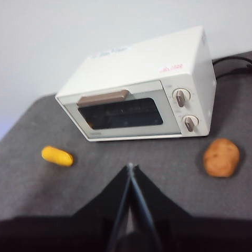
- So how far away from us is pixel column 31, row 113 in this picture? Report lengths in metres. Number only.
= 1.107
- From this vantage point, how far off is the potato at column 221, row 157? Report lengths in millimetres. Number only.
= 461
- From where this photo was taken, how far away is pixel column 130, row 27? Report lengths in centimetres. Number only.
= 82.9
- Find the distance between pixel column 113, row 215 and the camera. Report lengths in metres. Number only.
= 0.079
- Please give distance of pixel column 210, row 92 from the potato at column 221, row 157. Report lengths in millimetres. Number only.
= 193
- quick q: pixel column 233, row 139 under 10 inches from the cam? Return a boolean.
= false
